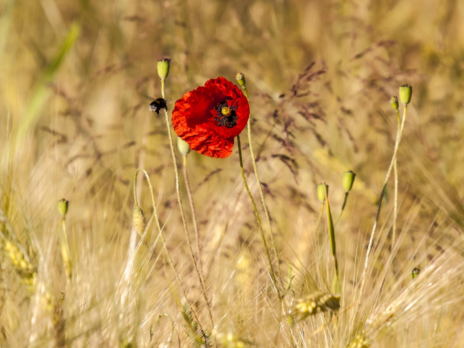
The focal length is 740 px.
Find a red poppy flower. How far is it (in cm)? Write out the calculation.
Location: (211, 117)
Opposite edges: (189, 145), (236, 86)
Apparent size = sqrt((236 - 189)^2 + (145 - 86)^2) = 75 px
True size ≈ 6.5 cm
Depth = focal length * true size / apparent size = 740 * 6.5 / 75 = 64.1 cm
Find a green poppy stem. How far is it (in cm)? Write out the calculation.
Location: (181, 208)
Opposite edges: (161, 80), (211, 327)
Apparent size = sqrt((211 - 161)^2 + (327 - 80)^2) = 252 px
True size ≈ 21.1 cm
Depth = focal length * true size / apparent size = 740 * 21.1 / 252 = 62.0 cm
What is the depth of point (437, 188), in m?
0.74
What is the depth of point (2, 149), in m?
0.70
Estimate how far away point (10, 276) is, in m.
0.65
